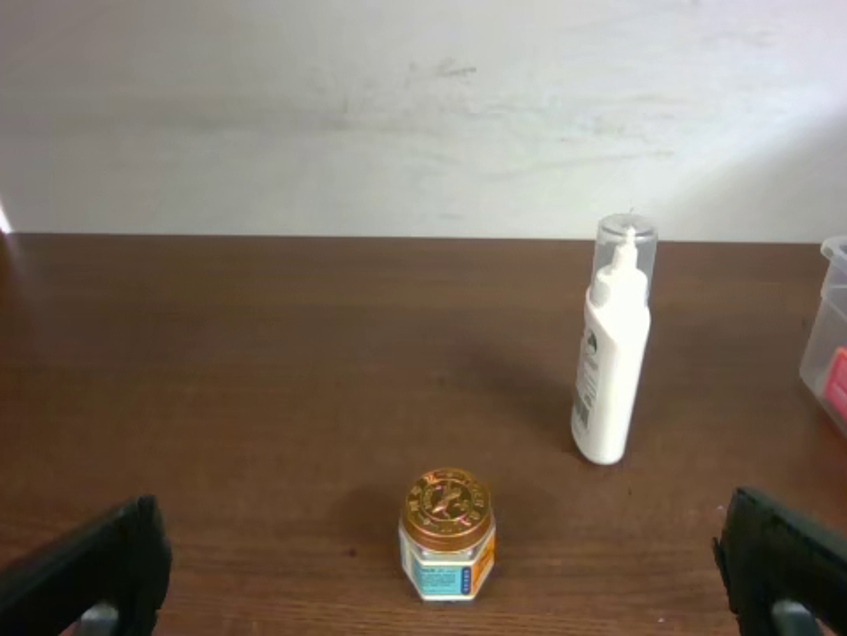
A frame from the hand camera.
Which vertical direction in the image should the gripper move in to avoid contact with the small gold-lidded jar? up
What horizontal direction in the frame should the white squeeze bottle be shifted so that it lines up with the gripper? left
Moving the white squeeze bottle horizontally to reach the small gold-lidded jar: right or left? left
